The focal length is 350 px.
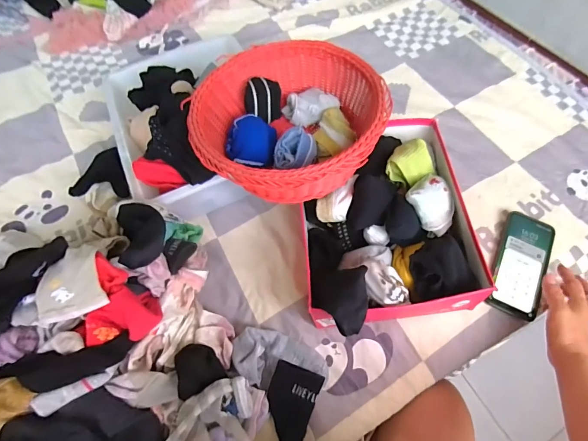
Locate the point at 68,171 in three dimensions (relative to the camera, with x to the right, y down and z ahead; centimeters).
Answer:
(-44.1, -9.6, 73.6)

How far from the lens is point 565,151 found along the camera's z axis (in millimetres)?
618

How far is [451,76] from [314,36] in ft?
1.152

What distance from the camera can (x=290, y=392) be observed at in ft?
1.535

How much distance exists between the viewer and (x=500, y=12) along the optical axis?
1.305 metres

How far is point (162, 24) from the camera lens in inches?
36.69

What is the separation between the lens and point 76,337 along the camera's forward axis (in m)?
0.492

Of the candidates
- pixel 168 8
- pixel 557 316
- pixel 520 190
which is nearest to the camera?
pixel 557 316

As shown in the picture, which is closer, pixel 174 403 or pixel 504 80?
pixel 174 403

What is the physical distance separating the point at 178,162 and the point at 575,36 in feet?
4.473

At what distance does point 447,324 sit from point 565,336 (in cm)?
14.8

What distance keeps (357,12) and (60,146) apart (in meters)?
0.782

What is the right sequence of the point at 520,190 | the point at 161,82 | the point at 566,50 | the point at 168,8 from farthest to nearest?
the point at 566,50 → the point at 168,8 → the point at 161,82 → the point at 520,190

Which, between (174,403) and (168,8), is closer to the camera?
(174,403)

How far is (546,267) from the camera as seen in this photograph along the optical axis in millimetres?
506

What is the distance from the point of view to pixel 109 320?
0.500m

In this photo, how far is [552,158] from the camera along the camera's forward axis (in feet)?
2.020

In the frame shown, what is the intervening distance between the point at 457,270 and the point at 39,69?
40.99 inches

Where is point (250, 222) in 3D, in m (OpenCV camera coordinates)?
(-0.074, 0.004, 0.636)

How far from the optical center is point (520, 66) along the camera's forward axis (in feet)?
2.426

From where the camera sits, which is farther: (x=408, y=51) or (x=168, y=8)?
(x=168, y=8)

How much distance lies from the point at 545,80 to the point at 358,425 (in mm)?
795

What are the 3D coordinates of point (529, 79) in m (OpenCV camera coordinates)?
(0.523, -0.314, 0.718)
